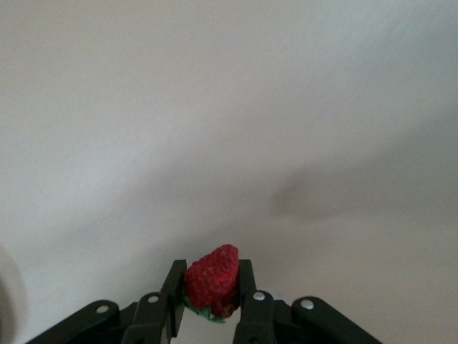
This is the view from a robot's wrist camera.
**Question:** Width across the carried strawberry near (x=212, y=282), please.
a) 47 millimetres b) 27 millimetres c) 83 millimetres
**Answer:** b

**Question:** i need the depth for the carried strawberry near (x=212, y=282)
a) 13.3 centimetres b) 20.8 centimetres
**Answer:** a

